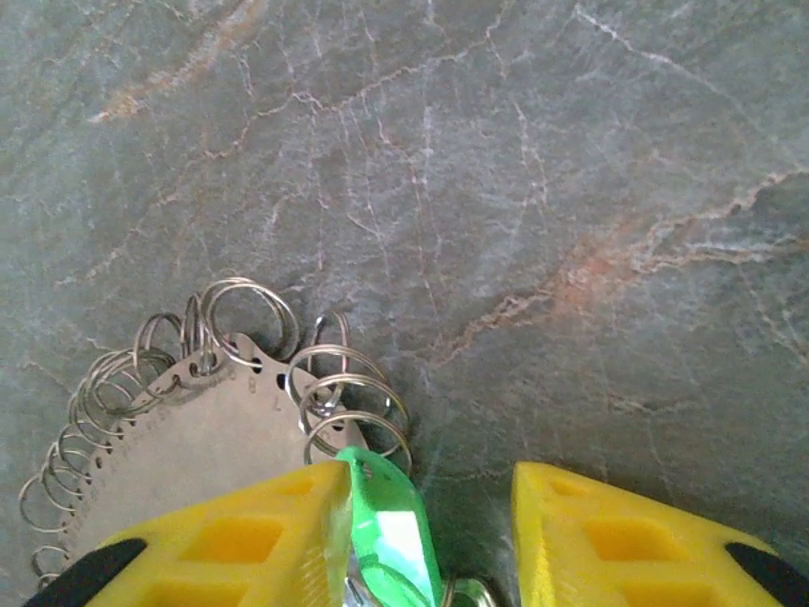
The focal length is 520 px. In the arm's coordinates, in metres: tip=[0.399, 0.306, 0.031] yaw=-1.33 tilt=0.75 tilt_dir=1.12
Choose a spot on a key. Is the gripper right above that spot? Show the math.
Key: pixel (388, 520)
Where the gripper would land: (463, 469)
Gap right in the image ≈ -0.012 m
Gap up in the image ≈ -0.010 m
Image right, in the arm's axes = (cos(yaw), sin(yaw)) = (cos(-1.33), sin(-1.33)) = (0.238, -0.971)
Image up, in the arm's axes = (-sin(yaw), cos(yaw)) = (0.971, 0.238)
Move = gap right × image right + gap up × image up = -0.012 × (0.238, -0.971) + (-0.010) × (0.971, 0.238) = (-0.013, 0.009) m
Target = tip + move = (0.399, 0.306) + (-0.013, 0.009) = (0.386, 0.315) m
Length of the move = √((-0.013)² + 0.009²) = 0.016 m
Lined up (within 0.02 m)? 0.016 < 0.02, so yes
